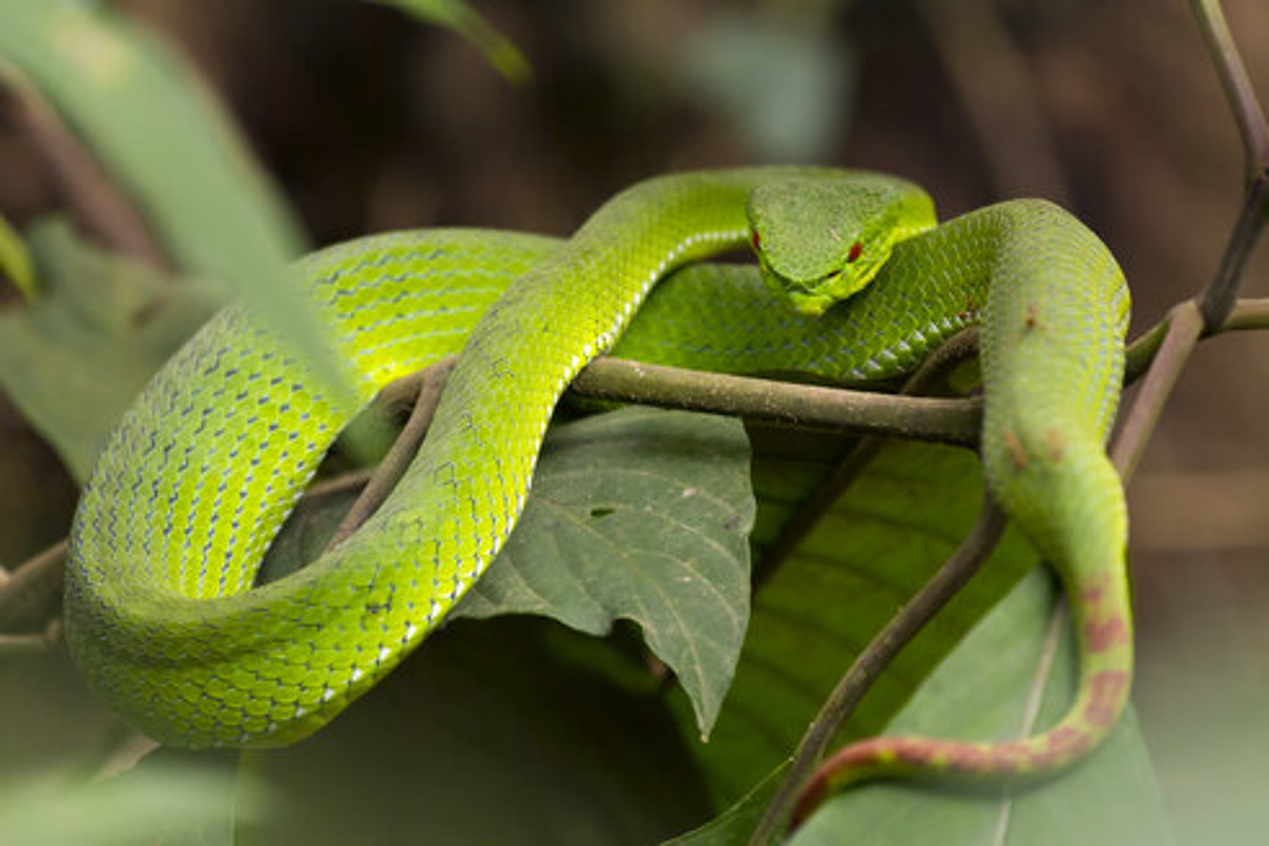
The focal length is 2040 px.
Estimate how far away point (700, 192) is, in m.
0.521
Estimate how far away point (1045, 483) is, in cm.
31.2
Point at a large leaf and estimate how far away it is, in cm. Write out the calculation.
Location: (622, 542)
Edges: (287, 527), (746, 548)
Size in the image = √((746 − 287)² + (548 − 527)²) = 459 px
True size ≈ 8.5 cm
Distance = focal length × true size / size in the image = 2040 × 8.5 / 459 = 37.8 cm
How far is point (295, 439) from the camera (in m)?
0.450
